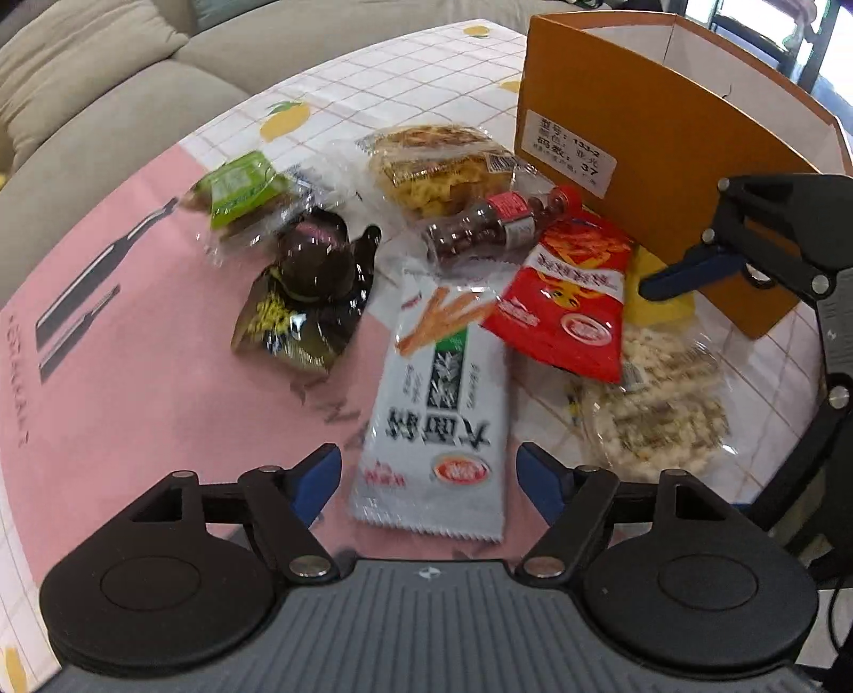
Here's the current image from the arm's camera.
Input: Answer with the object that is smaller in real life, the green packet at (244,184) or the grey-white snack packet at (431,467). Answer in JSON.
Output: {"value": "green packet"}
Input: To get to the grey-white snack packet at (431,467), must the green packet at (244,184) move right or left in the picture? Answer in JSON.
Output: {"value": "right"}
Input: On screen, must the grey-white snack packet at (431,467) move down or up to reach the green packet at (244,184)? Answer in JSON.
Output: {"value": "up"}
